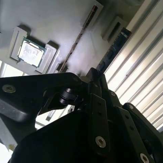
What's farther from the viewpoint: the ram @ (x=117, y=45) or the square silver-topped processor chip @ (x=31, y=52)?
The square silver-topped processor chip, I'd say.
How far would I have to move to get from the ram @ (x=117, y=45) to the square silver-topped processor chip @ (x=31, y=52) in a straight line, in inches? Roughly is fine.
About 5 in.
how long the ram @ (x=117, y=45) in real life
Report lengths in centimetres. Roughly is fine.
close to 5 cm
